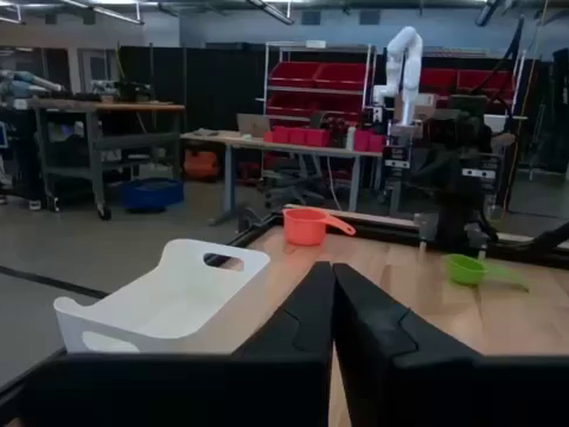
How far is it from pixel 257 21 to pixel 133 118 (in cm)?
207.1

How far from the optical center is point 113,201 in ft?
13.211

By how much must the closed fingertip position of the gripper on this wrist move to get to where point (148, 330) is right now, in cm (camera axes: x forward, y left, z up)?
(31.7, 16.4, -10.8)

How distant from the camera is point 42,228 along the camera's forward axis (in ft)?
10.573

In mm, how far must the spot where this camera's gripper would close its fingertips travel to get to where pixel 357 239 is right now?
685

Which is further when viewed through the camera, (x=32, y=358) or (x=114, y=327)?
(x=32, y=358)

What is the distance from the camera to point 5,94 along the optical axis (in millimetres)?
3930

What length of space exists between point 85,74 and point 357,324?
18.915 feet

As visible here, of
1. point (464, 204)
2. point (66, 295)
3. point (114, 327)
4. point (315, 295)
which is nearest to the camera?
point (315, 295)

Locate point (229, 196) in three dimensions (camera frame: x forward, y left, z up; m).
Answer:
(3.963, 0.557, 0.175)

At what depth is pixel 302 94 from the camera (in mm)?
3818

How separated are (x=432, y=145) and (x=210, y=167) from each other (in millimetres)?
4539

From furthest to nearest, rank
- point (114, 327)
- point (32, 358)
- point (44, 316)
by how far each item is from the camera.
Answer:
point (44, 316)
point (32, 358)
point (114, 327)

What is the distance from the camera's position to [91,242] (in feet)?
9.825

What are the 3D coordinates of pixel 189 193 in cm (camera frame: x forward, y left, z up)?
(453.4, 110.5, 22.7)

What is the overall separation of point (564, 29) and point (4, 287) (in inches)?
223.33

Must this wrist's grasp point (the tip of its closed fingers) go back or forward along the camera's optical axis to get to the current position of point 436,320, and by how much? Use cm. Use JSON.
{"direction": "forward", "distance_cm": 37.0}

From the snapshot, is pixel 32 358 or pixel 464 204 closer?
pixel 464 204

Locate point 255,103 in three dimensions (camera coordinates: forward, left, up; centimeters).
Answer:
(416.6, 30.8, 118.1)

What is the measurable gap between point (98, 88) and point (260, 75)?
66.74 inches

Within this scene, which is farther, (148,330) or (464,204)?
(464,204)

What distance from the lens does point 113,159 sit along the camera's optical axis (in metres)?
4.117

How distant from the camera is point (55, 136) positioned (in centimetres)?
389.2

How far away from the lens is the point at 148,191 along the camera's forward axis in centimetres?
387.6

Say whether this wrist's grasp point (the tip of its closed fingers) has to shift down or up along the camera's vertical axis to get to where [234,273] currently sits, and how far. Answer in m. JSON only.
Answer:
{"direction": "down", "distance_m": 0.053}

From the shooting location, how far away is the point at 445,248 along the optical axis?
0.730 meters

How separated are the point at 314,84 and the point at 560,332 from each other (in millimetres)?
3574
